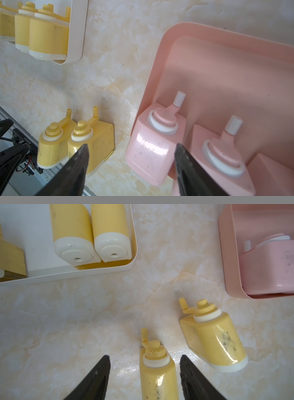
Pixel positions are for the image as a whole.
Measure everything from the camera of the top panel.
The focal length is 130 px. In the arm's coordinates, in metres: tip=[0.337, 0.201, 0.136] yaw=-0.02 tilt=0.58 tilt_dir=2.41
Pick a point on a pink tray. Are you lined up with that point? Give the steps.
Pink tray: at (228, 61)
Spot straight below the gripper: (151, 127)
Error right in the image ≈ 0.078 m
Error up in the image ≈ 0.069 m
Image right, in the arm's axes = (cos(yaw), sin(yaw)) = (cos(-0.02), sin(-0.02)) = (1.000, -0.020)
Image up, in the arm's axes = (-sin(yaw), cos(yaw)) = (0.020, 1.000)
Move = error right × image right + error up × image up = 0.078 × (1.000, -0.020) + 0.069 × (0.020, 1.000) = (0.079, 0.067) m
Target = tip + move = (0.337, 0.201) + (0.079, 0.067) = (0.416, 0.268) m
Length of the move = √(0.079² + 0.067²) = 0.104 m
Lined up (within 0.02 m)? 0.104 ≥ 0.02, so no
